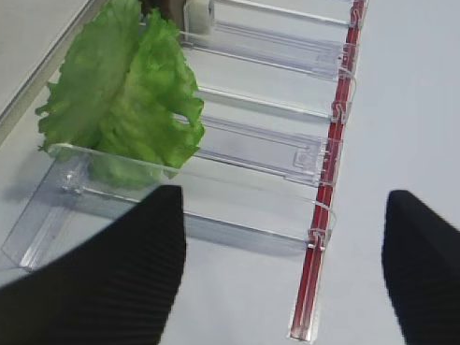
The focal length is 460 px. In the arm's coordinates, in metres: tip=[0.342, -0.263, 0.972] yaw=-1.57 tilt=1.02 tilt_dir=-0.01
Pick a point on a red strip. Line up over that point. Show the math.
Red strip: pixel (317, 262)
Going straight down, the gripper lands at: (280, 343)
Offset right in the image: about 0.023 m
Offset up in the image: about 0.047 m
Image right, in the arm's axes = (cos(yaw), sin(yaw)) = (cos(-1.57), sin(-1.57)) = (0.001, -1.000)
Image up, in the arm's axes = (-sin(yaw), cos(yaw)) = (1.000, 0.001)
Move = offset right * image right + offset up * image up = 0.023 * (0.001, -1.000) + 0.047 * (1.000, 0.001) = (0.047, -0.023) m
Goal = tip + move = (0.342, -0.263) + (0.047, -0.023) = (0.389, -0.286) m
Distance to move = sqrt(0.047^2 + (-0.023)^2) = 0.052 m
Lined up already (within 0.02 m)? 0.052 >= 0.02, so no
